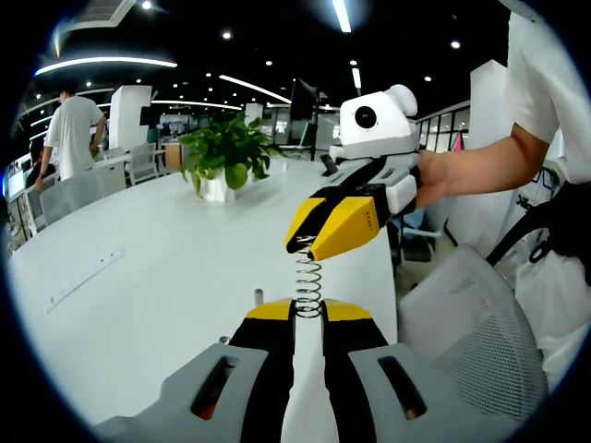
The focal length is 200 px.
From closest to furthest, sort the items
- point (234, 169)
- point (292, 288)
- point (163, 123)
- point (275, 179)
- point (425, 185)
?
1. point (425, 185)
2. point (292, 288)
3. point (234, 169)
4. point (275, 179)
5. point (163, 123)

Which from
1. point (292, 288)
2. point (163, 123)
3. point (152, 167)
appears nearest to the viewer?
point (292, 288)

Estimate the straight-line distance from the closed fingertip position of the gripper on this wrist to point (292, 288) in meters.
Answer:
0.219

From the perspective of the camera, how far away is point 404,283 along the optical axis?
128.3 cm

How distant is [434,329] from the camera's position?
194mm

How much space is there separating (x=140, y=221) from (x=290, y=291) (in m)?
0.513

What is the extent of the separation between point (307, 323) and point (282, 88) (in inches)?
250.23

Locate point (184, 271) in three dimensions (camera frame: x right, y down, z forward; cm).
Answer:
(-22.8, 10.8, 31.3)

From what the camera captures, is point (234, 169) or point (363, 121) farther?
point (234, 169)

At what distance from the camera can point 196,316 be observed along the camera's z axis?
23.4cm

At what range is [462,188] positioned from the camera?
7.48 inches

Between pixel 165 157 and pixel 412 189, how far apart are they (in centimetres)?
509.8

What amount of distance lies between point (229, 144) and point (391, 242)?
1007 mm

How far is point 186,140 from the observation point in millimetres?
603

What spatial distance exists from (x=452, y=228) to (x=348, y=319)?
3.095m

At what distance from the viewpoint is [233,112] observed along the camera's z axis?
5454 mm

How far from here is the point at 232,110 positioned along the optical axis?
5.421 metres

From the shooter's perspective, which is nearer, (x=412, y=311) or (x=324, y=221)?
(x=324, y=221)

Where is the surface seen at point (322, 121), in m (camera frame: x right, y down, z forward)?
(0.574, -2.799, 5.315)

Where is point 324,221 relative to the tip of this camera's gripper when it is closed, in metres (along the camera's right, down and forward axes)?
(0.011, -0.055, 0.022)

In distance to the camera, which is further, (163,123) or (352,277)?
(163,123)

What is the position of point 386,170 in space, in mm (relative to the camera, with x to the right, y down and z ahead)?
(67, -37, 145)

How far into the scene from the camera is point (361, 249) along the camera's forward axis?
46.2 centimetres

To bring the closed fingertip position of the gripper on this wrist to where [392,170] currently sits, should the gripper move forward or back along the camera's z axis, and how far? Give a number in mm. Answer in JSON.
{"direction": "forward", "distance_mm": 27}

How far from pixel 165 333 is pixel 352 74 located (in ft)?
17.823

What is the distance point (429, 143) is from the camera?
169.25 inches

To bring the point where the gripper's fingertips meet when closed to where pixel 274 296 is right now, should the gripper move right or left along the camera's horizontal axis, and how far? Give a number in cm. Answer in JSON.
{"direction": "left", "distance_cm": 5.1}
